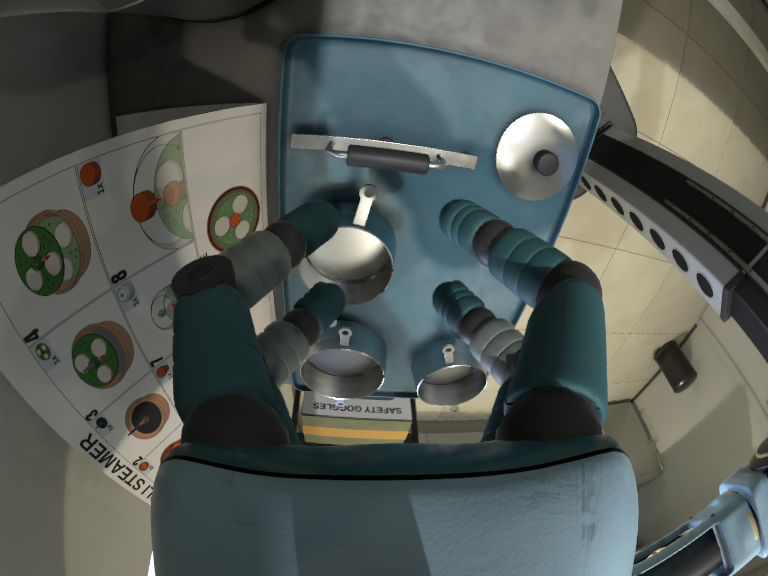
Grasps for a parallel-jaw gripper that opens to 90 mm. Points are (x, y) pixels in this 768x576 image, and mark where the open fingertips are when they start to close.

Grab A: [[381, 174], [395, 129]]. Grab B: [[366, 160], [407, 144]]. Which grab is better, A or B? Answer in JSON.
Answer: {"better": "A", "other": "too_narrow"}

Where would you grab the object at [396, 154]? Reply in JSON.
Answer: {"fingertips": [[383, 173], [390, 131]]}

